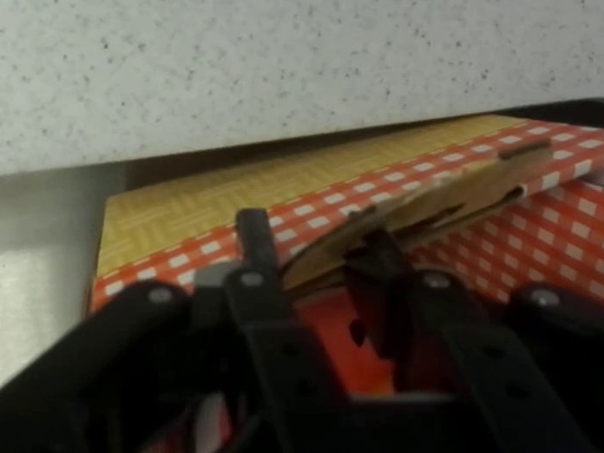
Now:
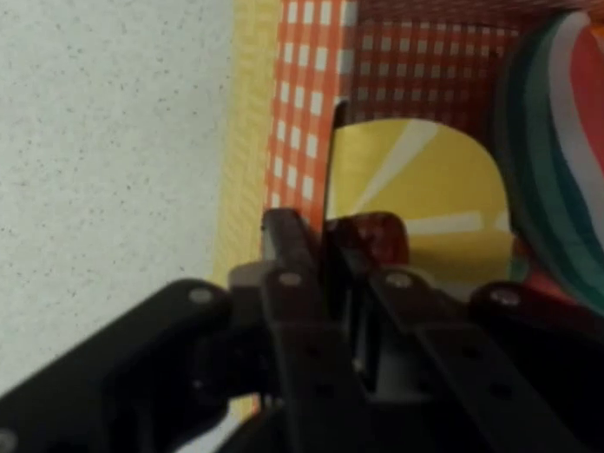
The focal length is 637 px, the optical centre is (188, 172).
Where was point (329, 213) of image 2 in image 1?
moved
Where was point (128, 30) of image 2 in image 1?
out of view
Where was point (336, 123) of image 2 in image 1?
moved
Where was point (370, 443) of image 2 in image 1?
on the gripper
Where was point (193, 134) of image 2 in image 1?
out of view
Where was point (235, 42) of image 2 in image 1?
out of view
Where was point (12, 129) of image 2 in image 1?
out of view
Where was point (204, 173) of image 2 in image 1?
out of view
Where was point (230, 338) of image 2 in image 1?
on the gripper
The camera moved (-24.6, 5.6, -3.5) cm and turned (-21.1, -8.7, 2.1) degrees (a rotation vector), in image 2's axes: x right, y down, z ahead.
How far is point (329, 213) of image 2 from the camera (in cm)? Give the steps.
Same point in image 1: it moved, so can't triangulate
Depth ≈ 15.0 cm
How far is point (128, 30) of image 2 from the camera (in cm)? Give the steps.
Same point in image 1: out of view, so can't triangulate
Depth ≈ 28.5 cm
